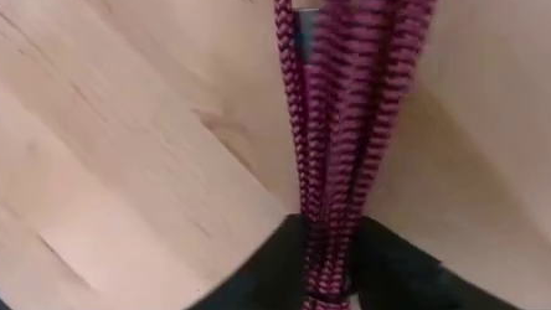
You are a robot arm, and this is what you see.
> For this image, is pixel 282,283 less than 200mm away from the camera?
yes
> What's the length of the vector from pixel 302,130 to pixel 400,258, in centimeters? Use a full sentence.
The distance of pixel 302,130 from pixel 400,258 is about 4.0cm.
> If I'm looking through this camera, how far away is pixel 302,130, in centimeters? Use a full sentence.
Seen from the camera, pixel 302,130 lies at a depth of 10.2cm.
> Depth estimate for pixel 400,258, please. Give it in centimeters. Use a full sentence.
Seen from the camera, pixel 400,258 lies at a depth of 7.6cm.
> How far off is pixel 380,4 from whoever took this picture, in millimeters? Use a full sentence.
From where the picture was taken, pixel 380,4 is about 88mm away.
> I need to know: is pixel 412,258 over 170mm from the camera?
no
